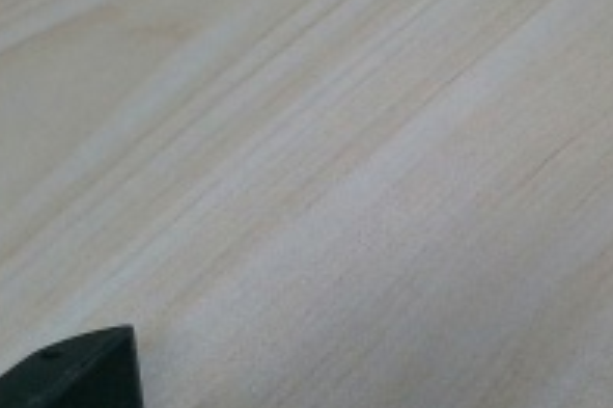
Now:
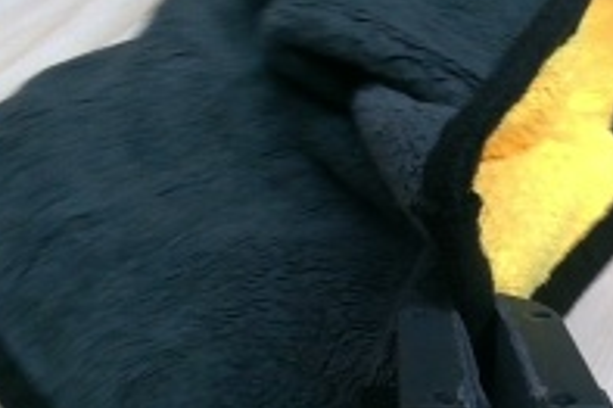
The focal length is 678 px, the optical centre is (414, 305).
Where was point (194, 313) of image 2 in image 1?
out of view
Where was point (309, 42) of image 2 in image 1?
out of view
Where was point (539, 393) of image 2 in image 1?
on the gripper
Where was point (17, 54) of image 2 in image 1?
out of view
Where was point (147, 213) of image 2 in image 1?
out of view
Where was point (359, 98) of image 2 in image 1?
out of view
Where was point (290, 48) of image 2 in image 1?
out of view
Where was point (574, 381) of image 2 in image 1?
on the gripper
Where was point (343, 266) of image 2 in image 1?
out of view
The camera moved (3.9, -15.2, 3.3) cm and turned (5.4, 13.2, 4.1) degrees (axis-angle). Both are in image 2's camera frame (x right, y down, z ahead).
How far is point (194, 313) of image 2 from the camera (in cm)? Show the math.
Match in image 1: out of view, so can't triangulate
Depth by eye ≈ 17.6 cm
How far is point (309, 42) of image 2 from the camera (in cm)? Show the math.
Match in image 1: out of view, so can't triangulate
Depth by eye ≈ 22.0 cm
